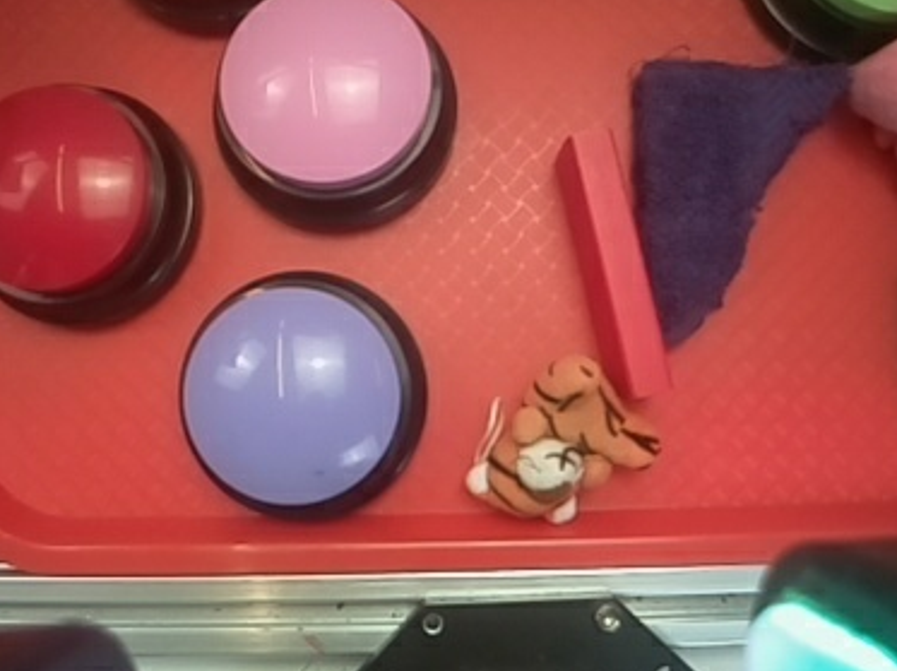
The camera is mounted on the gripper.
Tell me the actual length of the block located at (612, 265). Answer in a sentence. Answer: At full length, the block located at (612, 265) measures close to 9.1 centimetres.
